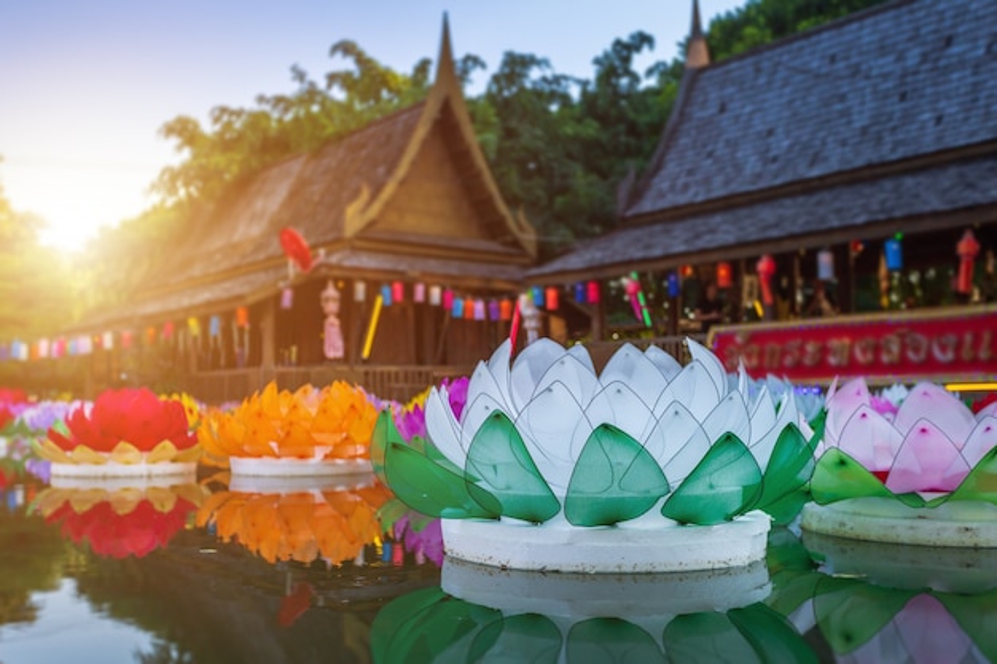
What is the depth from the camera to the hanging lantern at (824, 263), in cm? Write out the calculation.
Edge pixels: (824, 249), (826, 281)
True size across the view ≈ 38.2 cm
Size in pixels = √((826 - 824)² + (281 - 249)²) = 32 px
Focal length ≈ 1090 px
Depth = focal length · true size / size in pixels = 1090 · 38.2 / 32 = 1301.2 cm
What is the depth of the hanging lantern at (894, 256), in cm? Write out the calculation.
Edge pixels: (892, 237), (894, 271)
True size across the view ≈ 38.7 cm
Size in pixels = √((894 - 892)² + (271 - 237)²) = 34 px
Depth = focal length · true size / size in pixels = 1090 · 38.7 / 34 = 1240.7 cm
